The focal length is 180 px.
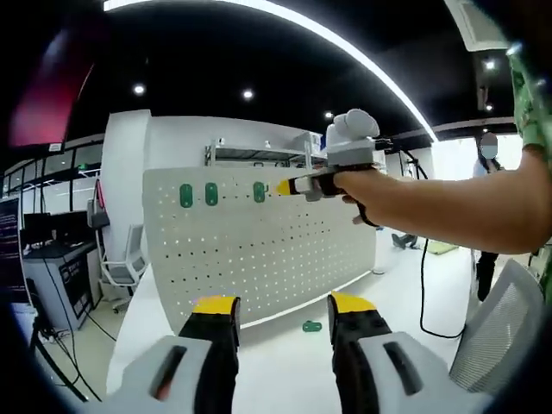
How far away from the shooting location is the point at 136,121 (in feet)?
5.658

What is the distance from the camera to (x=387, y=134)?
14.359 ft

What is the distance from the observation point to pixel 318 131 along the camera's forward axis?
3.826m

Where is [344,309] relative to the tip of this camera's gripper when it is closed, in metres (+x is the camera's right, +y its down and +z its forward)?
(0.037, 0.003, -0.040)

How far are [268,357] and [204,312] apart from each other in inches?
11.64

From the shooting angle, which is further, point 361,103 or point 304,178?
point 361,103

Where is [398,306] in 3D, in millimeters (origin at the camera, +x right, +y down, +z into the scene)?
(316, 256, 363)

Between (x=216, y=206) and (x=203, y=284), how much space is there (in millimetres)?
163

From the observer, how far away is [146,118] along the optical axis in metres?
1.808

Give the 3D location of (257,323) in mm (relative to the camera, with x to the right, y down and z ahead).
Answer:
(-58, 277, 388)

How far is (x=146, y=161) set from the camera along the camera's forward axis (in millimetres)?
2003

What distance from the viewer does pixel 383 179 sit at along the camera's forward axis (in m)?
0.192

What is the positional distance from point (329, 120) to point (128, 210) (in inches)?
168.77

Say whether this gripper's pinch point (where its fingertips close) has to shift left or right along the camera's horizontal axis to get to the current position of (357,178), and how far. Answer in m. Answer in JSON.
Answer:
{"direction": "right", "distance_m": 0.098}

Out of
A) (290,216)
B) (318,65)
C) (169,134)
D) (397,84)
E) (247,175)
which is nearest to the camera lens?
(247,175)

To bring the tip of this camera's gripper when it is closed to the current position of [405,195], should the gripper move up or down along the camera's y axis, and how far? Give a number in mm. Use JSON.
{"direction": "up", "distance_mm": 68}

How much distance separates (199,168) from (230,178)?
6.8cm

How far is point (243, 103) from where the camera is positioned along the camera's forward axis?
283.2 centimetres

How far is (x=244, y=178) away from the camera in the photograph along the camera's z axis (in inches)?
14.76

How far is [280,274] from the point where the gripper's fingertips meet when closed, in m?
0.316

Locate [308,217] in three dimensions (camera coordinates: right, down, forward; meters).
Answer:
(0.070, 0.017, 0.464)

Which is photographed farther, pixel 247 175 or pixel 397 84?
pixel 397 84

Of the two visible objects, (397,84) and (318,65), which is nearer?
(397,84)

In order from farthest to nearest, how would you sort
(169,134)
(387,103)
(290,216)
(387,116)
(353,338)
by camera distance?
(387,116) > (387,103) > (169,134) > (290,216) > (353,338)

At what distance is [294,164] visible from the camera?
11.087ft

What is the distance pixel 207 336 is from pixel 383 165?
216.74 inches

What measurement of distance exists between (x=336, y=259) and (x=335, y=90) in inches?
128.24
